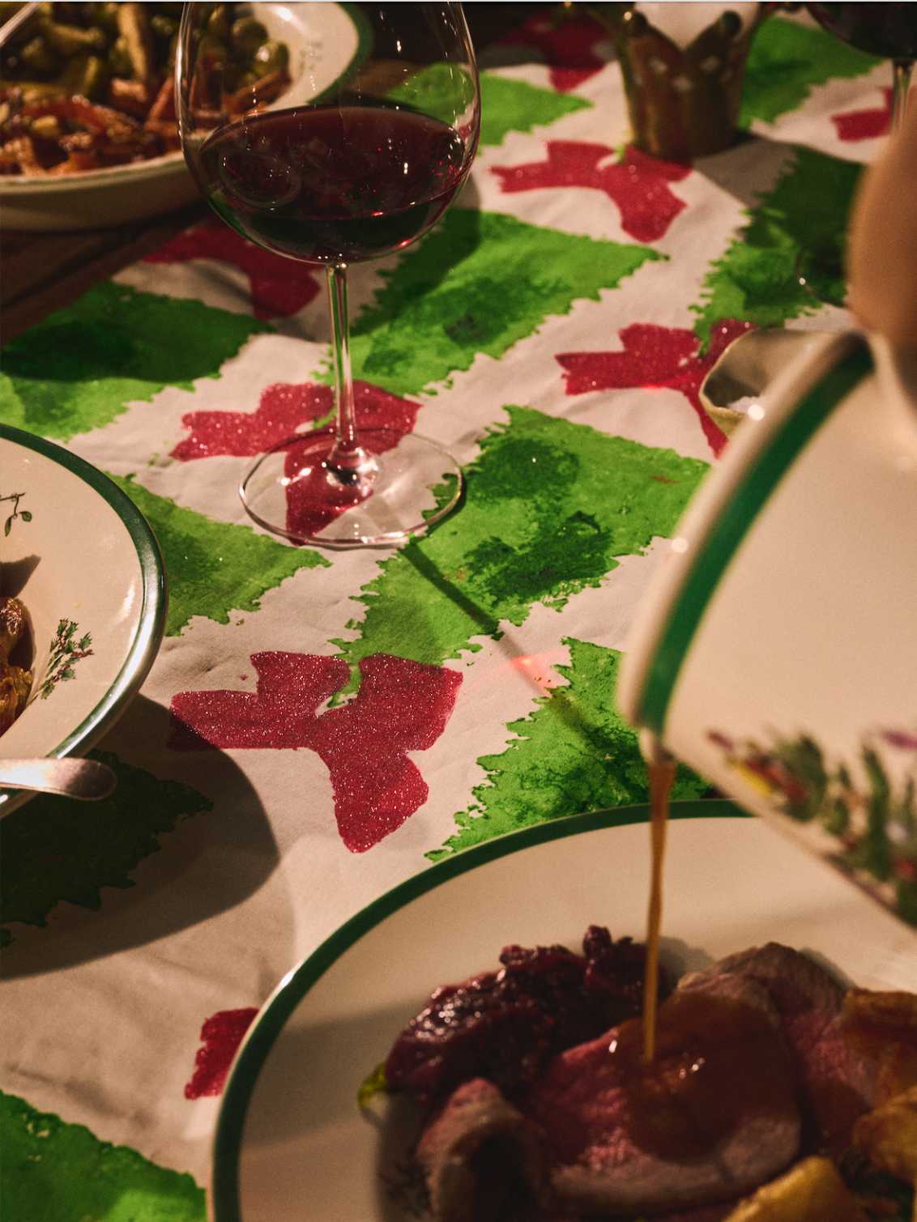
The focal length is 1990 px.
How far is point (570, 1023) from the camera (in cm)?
50.3
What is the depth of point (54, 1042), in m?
0.52
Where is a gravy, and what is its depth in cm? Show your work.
Pixel: (655, 890)
Opposite edges: (648, 1061), (658, 743)
Span in the image = sqrt((658 - 648)^2 + (1061 - 743)^2) = 318 px
True span ≈ 7.5 cm
Distance = focal length * true span / span in the image = 1990 * 7.5 / 318 = 46.9 cm
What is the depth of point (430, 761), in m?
0.60
